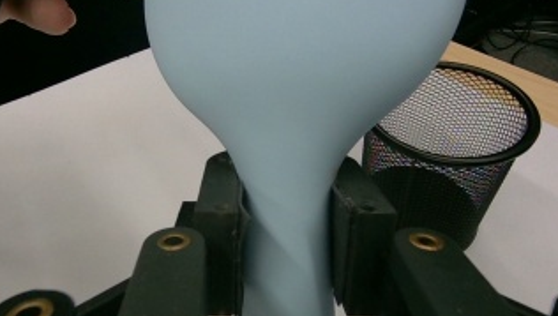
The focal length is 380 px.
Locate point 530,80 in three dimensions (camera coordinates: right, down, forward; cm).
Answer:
(26.6, -8.3, 43.0)

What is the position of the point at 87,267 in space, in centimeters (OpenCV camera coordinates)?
(-13.9, 7.9, 26.5)

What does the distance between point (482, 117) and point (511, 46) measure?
5.439ft

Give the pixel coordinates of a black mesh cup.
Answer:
[445,150]

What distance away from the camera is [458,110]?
258 mm

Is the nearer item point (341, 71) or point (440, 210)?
point (341, 71)

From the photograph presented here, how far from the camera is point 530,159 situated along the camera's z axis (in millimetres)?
320

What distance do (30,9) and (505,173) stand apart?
239 millimetres

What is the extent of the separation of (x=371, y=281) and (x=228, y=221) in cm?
3.2

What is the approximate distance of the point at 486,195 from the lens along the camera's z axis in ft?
0.718

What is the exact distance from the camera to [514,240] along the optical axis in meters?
0.269

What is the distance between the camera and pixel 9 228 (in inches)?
11.49

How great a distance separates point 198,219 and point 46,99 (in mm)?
435

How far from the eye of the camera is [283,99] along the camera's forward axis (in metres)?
0.075

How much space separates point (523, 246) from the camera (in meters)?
0.266

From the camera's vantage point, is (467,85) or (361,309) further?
(467,85)

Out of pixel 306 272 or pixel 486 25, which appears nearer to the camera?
pixel 306 272

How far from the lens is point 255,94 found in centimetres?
7.5
